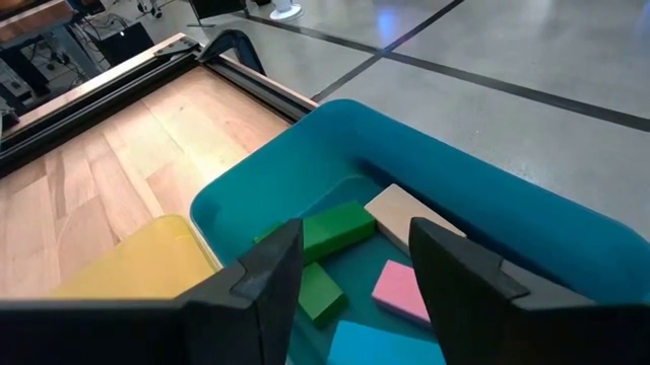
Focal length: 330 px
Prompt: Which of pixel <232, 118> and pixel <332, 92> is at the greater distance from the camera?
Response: Pixel <332, 92>.

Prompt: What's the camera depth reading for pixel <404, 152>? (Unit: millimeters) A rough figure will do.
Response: 203 mm.

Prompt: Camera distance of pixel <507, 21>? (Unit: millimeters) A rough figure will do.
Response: 1978 mm.

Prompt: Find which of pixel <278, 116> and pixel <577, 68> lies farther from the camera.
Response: Pixel <577, 68>.

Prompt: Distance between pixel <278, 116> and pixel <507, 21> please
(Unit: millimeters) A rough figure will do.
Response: 2190 mm.

